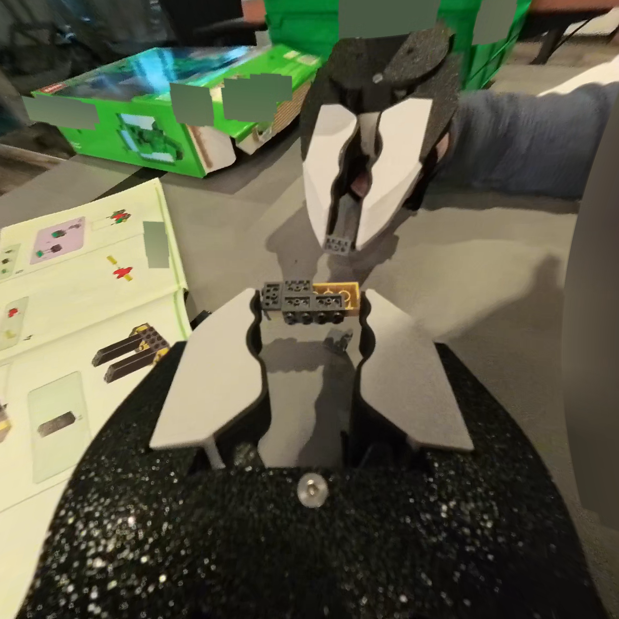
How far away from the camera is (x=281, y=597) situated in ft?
0.125

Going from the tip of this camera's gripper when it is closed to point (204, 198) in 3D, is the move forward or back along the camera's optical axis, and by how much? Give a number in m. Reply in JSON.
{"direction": "forward", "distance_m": 0.157}

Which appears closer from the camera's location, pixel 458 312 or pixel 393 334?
pixel 393 334

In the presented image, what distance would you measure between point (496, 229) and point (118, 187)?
432 millimetres

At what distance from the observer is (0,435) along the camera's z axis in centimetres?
15.4

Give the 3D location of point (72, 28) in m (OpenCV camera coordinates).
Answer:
(-2.195, -2.604, 2.404)

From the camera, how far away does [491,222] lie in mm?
233

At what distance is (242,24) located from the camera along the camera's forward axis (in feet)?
2.364

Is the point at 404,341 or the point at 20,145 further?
the point at 20,145

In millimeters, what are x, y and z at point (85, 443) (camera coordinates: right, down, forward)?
(-131, 78, 151)

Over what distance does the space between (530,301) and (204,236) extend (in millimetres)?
281

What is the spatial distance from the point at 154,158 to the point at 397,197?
1.093ft

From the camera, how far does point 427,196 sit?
0.263m

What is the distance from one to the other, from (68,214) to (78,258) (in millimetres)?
94

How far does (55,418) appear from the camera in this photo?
15.7 cm

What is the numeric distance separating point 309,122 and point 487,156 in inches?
6.46

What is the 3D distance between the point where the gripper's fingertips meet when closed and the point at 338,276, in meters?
0.077

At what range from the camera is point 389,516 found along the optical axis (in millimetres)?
46

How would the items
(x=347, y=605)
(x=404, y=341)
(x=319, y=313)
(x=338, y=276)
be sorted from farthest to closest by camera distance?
(x=338, y=276), (x=319, y=313), (x=404, y=341), (x=347, y=605)

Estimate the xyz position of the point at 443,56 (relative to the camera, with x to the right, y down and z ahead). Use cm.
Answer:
(7.7, -14.5, 14.9)

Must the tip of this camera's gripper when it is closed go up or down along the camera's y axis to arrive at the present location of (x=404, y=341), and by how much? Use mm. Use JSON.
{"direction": "down", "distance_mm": 20}

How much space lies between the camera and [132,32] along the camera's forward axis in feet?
8.186

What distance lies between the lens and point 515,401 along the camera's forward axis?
14.9 cm

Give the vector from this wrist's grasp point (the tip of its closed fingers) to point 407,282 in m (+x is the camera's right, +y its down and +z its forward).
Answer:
(0.077, -0.013, 0.060)

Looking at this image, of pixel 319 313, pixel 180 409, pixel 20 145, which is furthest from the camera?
pixel 20 145

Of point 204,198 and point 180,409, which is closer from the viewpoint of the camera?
point 180,409

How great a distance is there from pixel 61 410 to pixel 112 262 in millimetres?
143
